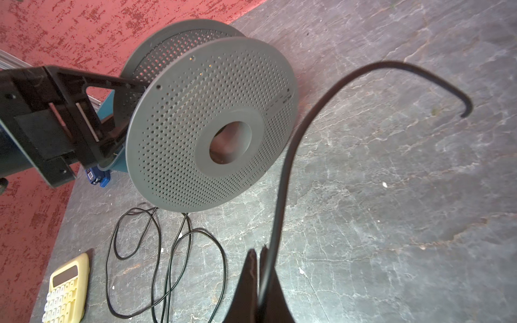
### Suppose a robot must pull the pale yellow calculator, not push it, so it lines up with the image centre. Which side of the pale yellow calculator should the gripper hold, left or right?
right

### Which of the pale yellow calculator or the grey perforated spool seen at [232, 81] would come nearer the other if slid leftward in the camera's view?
the grey perforated spool

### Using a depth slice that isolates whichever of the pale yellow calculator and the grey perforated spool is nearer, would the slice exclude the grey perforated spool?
no

